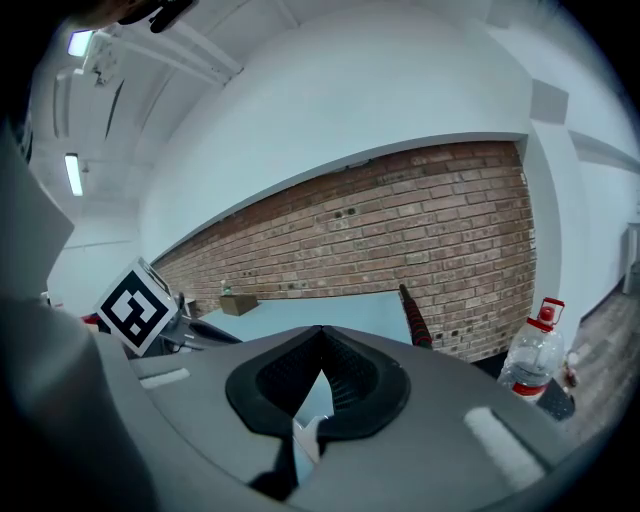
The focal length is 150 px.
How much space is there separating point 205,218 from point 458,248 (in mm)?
1618

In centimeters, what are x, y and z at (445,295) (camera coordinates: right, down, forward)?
(62.2, 21.2, 62.5)

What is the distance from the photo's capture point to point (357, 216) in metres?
0.734

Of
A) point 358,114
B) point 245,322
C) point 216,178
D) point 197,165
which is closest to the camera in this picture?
point 358,114

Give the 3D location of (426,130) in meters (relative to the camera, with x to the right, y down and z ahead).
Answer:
(0.434, -0.514, 0.449)

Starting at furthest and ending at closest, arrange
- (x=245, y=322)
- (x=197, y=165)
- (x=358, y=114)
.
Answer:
(x=197, y=165) → (x=245, y=322) → (x=358, y=114)

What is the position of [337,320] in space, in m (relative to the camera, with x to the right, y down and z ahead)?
(0.060, 0.267, 0.569)

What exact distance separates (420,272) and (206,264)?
1.694 meters

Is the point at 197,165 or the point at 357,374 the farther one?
the point at 197,165

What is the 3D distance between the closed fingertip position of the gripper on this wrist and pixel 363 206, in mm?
708

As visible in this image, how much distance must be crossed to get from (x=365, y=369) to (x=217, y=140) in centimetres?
146.9

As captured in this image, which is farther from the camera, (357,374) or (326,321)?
(326,321)

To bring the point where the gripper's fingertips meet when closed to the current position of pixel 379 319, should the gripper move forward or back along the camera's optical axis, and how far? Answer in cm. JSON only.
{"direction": "forward", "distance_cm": 39.8}

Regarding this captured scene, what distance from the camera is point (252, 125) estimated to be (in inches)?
28.64

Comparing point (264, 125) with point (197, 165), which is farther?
point (197, 165)

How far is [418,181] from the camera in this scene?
61.0 cm

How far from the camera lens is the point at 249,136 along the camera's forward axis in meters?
0.743

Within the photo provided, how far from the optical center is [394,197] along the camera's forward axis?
661mm

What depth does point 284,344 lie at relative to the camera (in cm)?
7.8

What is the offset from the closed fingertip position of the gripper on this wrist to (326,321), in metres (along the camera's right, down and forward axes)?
(0.024, 0.223, 0.476)

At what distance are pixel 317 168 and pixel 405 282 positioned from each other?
2.293 ft

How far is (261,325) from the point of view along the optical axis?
637 mm

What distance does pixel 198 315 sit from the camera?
57.95 inches

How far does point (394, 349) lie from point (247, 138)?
3.762ft

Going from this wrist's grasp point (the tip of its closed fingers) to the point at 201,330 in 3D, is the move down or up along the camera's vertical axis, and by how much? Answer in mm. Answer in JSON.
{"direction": "down", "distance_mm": 63}

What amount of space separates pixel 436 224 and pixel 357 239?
39.4 cm

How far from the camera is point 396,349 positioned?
70mm
